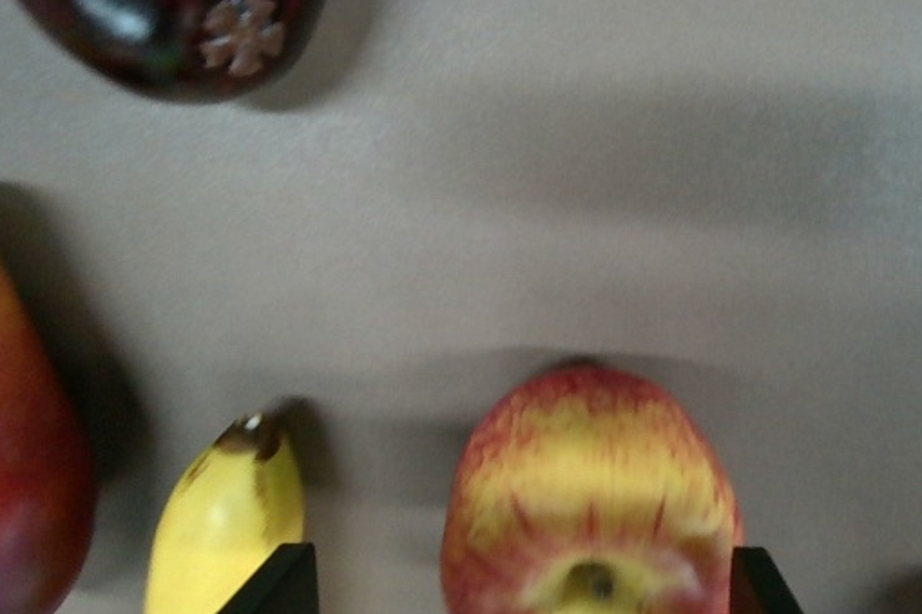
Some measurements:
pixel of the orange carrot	No orange carrot visible
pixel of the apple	<593, 562>
